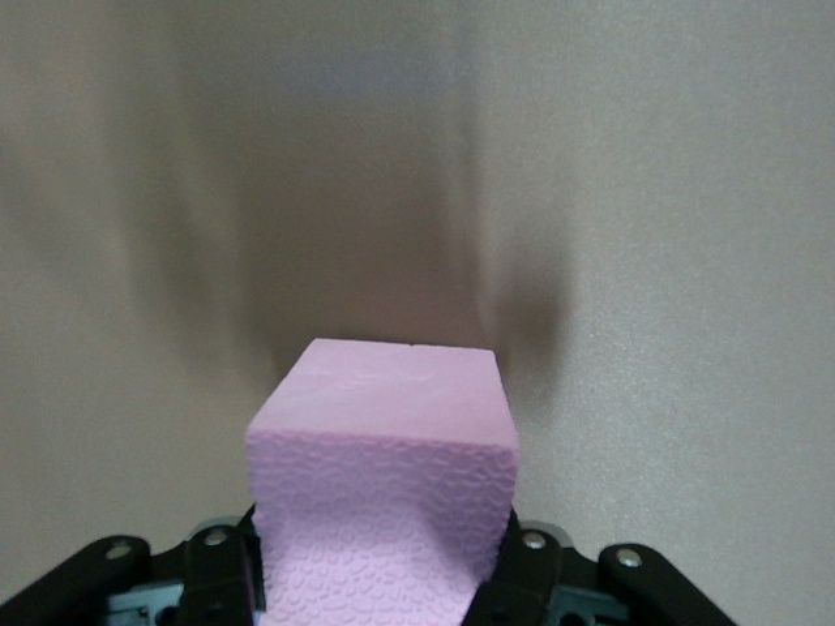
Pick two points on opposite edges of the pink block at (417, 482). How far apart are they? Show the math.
Physical span ≈ 5.7 cm
Edge pixels: (251, 482), (514, 482)
Span in the image = 514 - 251 = 263 px
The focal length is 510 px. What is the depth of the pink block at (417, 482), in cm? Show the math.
Distance = focal length * physical span / span in the image = 510 * 5.7 / 263 = 11.1 cm
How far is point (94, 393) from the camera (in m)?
0.190
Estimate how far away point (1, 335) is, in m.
0.189
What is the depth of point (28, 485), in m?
0.208
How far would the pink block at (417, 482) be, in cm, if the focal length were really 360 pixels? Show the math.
Distance = focal length * physical span / span in the image = 360 * 5.7 / 263 = 7.8 cm
